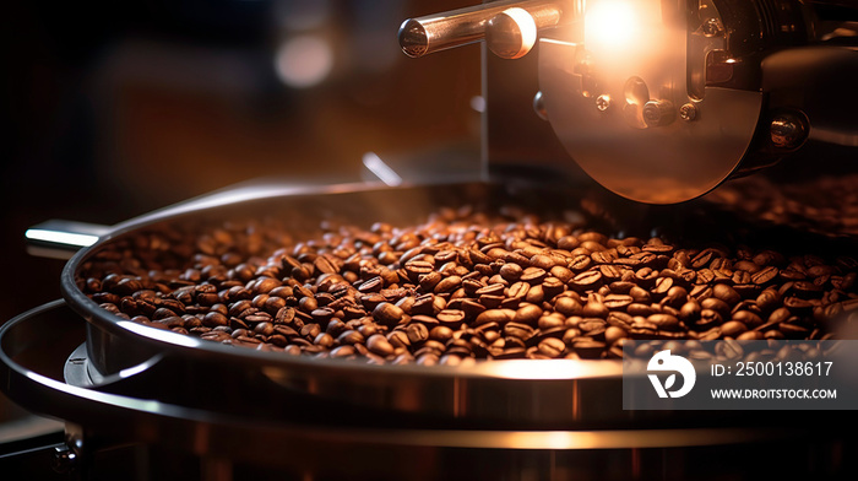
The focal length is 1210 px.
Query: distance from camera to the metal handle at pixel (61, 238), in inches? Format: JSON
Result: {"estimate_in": 22.8}
